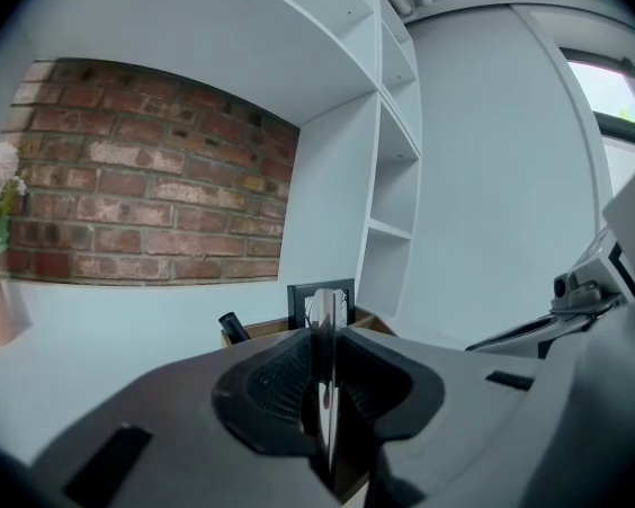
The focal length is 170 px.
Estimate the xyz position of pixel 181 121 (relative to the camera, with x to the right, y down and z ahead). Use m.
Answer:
(-0.312, -0.298, 0.264)

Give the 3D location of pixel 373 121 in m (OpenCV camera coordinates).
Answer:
(0.098, -0.236, 0.246)

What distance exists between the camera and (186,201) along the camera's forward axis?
12.71 inches

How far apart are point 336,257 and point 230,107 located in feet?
1.512

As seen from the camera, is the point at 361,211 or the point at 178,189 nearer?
the point at 361,211

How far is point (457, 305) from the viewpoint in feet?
1.253

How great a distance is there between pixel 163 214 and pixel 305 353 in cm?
41.4

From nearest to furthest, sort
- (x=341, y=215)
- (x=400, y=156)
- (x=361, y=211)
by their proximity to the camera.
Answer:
(x=361, y=211) < (x=341, y=215) < (x=400, y=156)

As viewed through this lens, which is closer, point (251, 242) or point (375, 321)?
point (375, 321)

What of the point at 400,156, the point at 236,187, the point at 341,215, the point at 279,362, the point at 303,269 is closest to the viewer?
the point at 279,362

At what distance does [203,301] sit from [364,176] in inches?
15.87

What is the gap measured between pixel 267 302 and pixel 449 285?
1.630 ft

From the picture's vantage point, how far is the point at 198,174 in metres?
0.327

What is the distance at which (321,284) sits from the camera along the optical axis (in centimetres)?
21.7

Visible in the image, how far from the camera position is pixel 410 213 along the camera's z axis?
1.474ft

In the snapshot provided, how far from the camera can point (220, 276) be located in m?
0.409

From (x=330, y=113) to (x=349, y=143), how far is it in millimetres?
120

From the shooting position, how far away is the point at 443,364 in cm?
4.9

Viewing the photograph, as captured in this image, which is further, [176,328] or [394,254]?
[394,254]

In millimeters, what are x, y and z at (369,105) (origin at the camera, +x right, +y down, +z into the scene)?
(97, -278, 247)

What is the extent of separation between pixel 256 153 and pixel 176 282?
0.385 meters

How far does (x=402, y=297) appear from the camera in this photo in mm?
474

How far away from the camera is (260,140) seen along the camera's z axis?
404 millimetres
